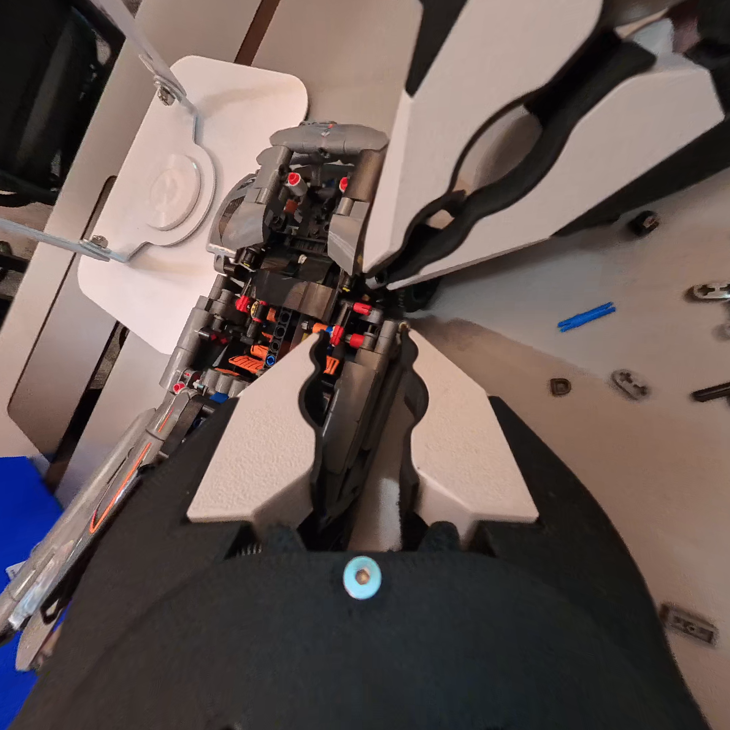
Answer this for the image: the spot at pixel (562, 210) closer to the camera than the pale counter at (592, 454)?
yep

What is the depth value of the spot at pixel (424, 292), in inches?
about 6.4 in

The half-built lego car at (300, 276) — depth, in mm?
about 155 mm

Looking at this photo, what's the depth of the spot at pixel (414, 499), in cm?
about 7.2 cm

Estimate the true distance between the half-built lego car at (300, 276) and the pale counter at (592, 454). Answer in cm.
about 16.5 cm

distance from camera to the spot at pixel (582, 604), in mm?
about 49 mm

